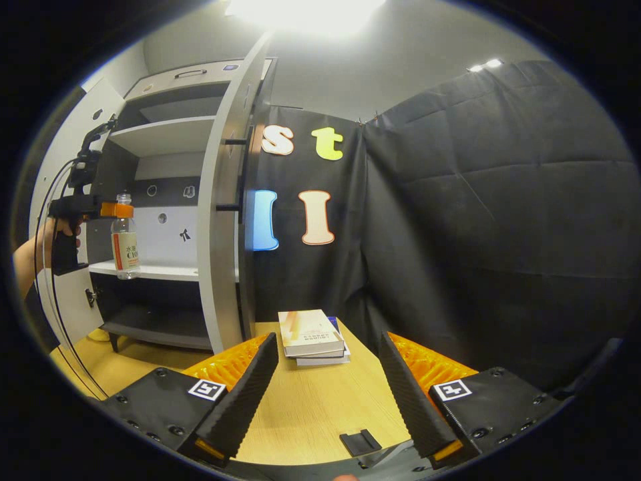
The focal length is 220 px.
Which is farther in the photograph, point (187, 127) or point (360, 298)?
point (360, 298)

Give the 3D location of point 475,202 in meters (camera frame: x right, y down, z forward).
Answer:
(0.550, -0.158, 0.605)

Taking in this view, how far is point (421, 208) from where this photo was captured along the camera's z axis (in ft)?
2.697

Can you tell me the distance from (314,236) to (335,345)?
601 mm

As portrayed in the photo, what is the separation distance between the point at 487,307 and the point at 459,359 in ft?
0.943

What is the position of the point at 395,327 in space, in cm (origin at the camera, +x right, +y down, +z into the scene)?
(35.4, 46.5, 88.8)

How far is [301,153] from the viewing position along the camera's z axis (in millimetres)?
1042

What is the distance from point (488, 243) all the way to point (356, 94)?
4.831 ft

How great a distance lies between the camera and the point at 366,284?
1.065 m

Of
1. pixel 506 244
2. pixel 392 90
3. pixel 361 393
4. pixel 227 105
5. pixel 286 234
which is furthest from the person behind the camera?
pixel 392 90

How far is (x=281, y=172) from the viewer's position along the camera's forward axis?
978 millimetres

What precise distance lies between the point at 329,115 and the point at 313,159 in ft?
1.463

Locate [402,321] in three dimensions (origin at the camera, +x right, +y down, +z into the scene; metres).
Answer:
(0.373, 0.422, 0.859)

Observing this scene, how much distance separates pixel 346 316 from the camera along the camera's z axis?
1071mm

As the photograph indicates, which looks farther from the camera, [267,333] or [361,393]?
[267,333]

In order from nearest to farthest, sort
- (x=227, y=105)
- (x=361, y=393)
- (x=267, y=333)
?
(x=227, y=105), (x=361, y=393), (x=267, y=333)

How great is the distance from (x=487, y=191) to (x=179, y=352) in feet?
4.005

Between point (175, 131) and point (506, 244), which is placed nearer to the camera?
point (175, 131)

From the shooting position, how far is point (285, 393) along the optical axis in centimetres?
40.8

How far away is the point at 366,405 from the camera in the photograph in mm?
360

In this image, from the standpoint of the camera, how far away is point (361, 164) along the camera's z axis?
116.1cm

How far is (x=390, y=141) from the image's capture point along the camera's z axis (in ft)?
3.185

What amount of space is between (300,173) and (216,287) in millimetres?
903
